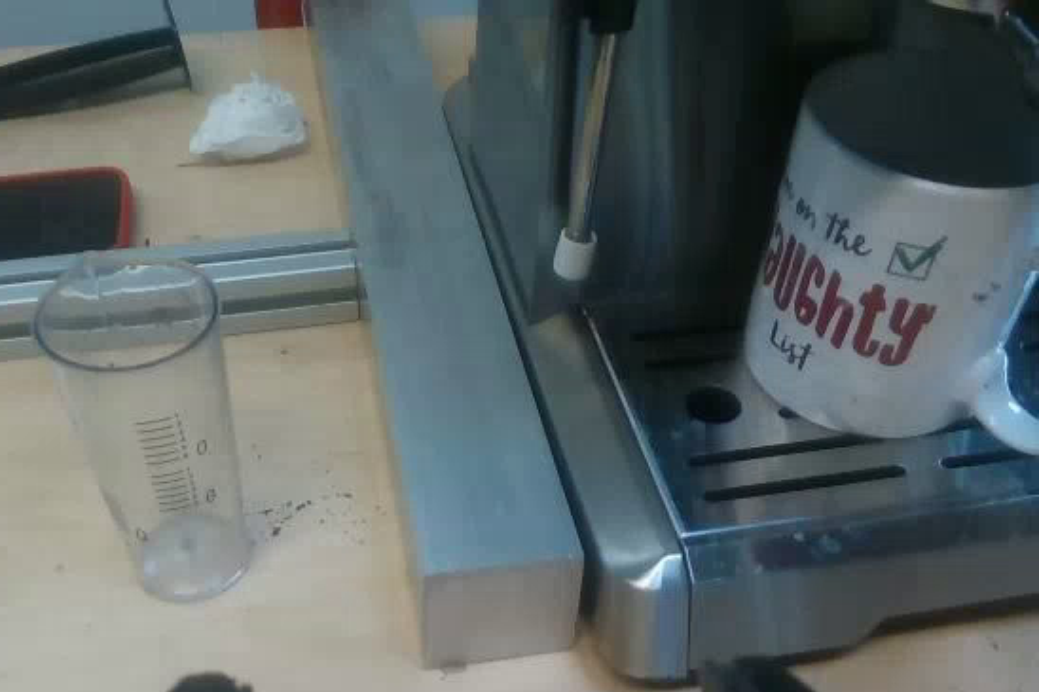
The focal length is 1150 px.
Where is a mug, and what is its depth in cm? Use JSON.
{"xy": [897, 266], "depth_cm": 32.2}
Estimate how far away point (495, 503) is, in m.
0.360
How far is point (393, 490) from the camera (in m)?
0.399
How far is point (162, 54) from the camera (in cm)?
60.4
